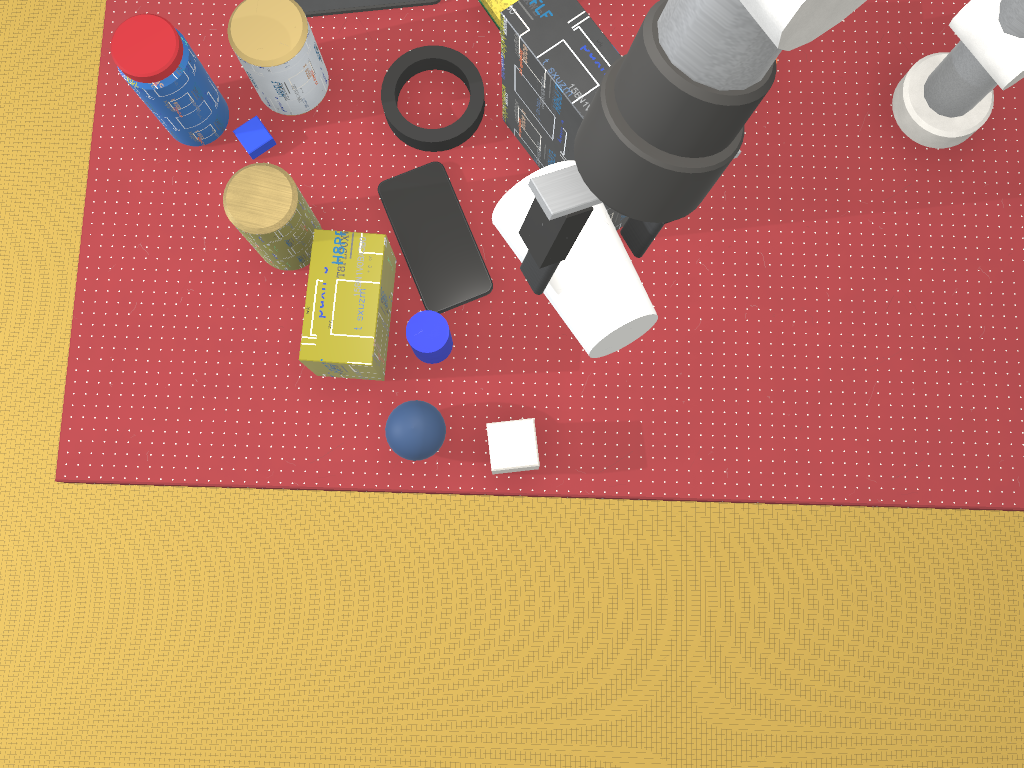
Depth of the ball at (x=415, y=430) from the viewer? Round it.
87 cm
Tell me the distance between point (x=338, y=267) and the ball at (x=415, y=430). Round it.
16 cm
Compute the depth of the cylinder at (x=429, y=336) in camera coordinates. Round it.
89 cm
